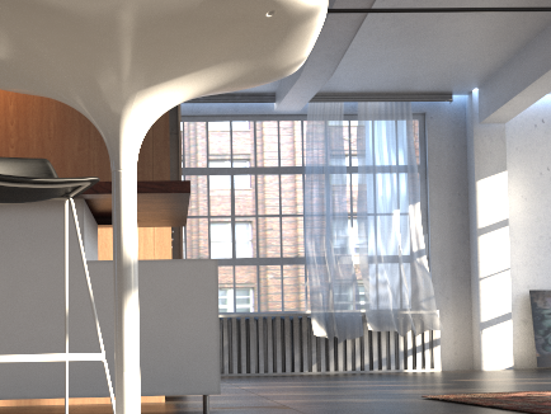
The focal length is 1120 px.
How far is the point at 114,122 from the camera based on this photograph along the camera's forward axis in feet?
7.58

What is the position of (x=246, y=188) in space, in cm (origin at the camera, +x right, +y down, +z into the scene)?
(-41, -26, 1615)

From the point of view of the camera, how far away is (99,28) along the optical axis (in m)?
2.10

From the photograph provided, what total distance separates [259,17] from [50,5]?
0.38m

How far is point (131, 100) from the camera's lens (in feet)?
7.49

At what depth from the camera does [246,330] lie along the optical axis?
15.6 m

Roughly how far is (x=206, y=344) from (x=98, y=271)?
527mm

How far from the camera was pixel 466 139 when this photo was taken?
54.4ft

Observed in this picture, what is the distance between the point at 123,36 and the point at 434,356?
14.1 m

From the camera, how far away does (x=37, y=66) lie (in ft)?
7.30

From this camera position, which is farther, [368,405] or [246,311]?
[246,311]

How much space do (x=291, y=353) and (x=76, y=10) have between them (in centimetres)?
1379

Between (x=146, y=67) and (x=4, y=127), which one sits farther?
(x=4, y=127)

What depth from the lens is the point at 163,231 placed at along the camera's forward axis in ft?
21.9

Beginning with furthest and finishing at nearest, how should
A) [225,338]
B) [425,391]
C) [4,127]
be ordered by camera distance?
[225,338]
[425,391]
[4,127]

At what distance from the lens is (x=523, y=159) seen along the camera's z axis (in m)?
16.6

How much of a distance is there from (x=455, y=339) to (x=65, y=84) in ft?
47.2

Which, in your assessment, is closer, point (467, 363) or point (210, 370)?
point (210, 370)

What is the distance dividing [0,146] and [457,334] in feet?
35.0

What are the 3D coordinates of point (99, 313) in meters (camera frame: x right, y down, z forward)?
(-0.71, 0.43, 4.49)

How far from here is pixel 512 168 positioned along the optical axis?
16.6m

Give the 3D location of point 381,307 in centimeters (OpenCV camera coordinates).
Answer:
(144, 137, 1525)

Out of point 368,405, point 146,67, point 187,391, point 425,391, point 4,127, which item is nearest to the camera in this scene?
point 146,67
